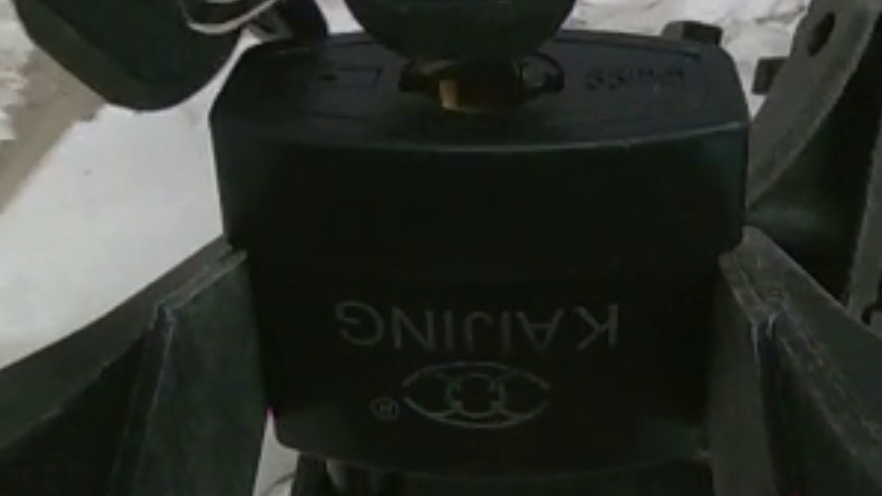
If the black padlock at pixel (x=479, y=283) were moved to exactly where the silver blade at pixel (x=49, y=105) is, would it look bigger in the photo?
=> no
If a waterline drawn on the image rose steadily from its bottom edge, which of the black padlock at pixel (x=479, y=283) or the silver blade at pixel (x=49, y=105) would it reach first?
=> the black padlock
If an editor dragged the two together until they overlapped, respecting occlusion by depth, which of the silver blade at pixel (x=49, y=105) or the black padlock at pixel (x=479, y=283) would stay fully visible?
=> the black padlock
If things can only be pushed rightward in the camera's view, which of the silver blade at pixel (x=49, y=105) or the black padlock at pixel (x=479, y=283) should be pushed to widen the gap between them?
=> the black padlock
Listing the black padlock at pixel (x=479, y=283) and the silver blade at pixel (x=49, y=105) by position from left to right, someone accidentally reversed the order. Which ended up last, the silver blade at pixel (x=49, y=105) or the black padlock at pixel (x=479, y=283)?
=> the silver blade
